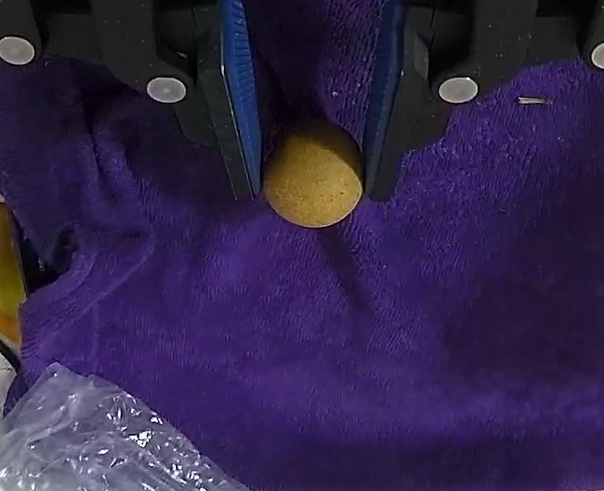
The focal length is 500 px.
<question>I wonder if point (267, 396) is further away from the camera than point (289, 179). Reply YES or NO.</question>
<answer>YES</answer>
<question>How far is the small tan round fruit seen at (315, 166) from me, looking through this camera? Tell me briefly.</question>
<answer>4.4 inches or so.</answer>
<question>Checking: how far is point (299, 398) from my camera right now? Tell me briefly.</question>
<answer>Looks like 7.4 inches.</answer>
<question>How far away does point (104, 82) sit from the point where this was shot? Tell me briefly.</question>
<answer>4.7 inches.</answer>
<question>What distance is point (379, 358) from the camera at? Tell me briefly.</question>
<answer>Roughly 7.1 inches.</answer>
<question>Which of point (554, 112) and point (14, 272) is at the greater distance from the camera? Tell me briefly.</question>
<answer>Looks like point (14, 272).</answer>
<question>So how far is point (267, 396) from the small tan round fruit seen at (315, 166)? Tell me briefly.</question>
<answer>roughly 4.3 inches</answer>
